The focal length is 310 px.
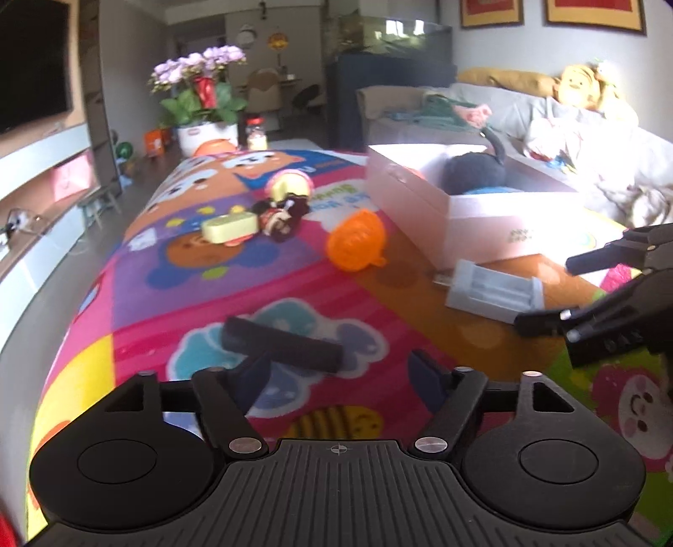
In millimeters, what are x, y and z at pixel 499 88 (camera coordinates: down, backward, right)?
(-1128, -1442, 966)

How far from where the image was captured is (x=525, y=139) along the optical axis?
1.033 metres

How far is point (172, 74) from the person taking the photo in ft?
2.911

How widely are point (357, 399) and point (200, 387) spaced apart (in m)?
0.101

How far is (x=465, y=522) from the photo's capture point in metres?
0.038

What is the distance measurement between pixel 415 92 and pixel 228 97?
52.23 inches

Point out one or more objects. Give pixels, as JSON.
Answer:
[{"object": "sofa", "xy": [526, 122]}]

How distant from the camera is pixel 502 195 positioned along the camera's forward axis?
9.13 inches

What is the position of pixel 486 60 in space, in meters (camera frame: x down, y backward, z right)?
(-1.528, -1.642, 1.052)

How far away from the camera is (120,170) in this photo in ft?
7.343

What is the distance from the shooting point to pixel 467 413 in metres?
0.071

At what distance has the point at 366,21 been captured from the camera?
1.903 metres

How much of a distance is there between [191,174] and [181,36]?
567.9 centimetres

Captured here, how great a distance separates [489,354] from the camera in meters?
0.182

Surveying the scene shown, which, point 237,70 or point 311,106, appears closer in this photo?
point 311,106

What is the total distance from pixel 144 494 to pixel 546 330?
203 millimetres

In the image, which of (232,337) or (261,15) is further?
(261,15)

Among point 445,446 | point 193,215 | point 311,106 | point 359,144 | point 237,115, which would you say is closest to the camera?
point 445,446
